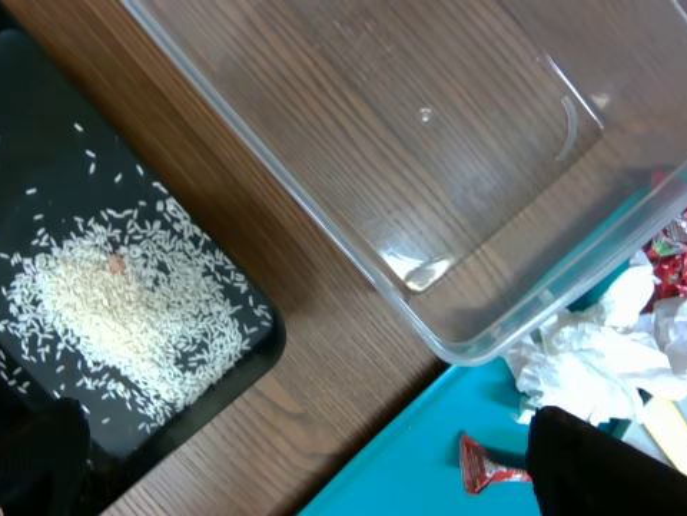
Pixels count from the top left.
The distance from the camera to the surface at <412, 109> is 29.1 centimeters.
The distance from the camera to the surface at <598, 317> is 27.7 centimeters.
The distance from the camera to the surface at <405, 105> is 29.1 centimeters.
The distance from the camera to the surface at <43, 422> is 7.7 centimeters.
